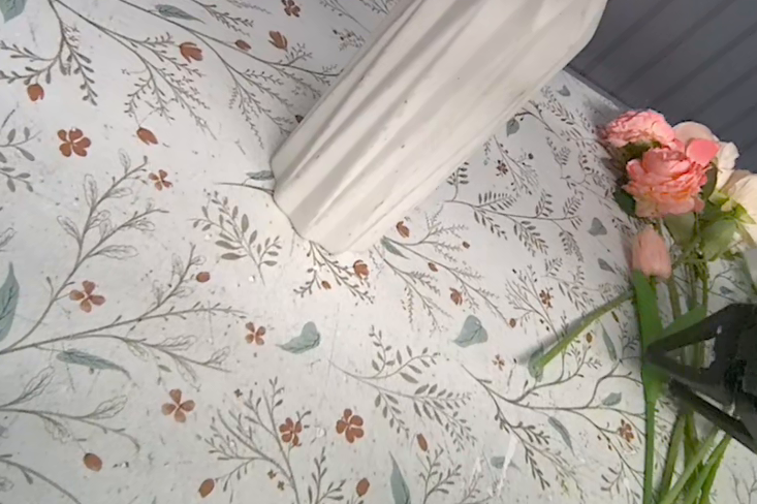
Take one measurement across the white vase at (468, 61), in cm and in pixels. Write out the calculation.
Real size ≈ 7.1 cm
Edges: (407, 3), (518, 109)
Size in the image = √((518 − 407)² + (109 − 3)²) = 153 px
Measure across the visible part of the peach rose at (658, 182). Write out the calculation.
Real size ≈ 7.8 cm
Edges: (625, 189), (707, 174)
Size in the image = √((707 − 625)² + (189 − 174)²) = 83 px
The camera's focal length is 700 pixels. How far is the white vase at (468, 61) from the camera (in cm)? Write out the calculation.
Depth = focal length × real size ÷ size in the image = 700 × 7.1 ÷ 153 = 32.5 cm
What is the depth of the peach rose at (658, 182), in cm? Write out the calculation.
Depth = focal length × real size ÷ size in the image = 700 × 7.8 ÷ 83 = 65.8 cm
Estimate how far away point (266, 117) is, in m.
0.449
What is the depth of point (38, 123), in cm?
34.6
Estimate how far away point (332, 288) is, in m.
0.410
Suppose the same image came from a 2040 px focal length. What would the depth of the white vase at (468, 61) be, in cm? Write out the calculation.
Depth = focal length × real size ÷ size in the image = 2040 × 7.1 ÷ 153 = 94.7 cm
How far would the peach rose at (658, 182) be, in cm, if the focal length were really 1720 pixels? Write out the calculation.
Depth = focal length × real size ÷ size in the image = 1720 × 7.8 ÷ 83 = 161.6 cm
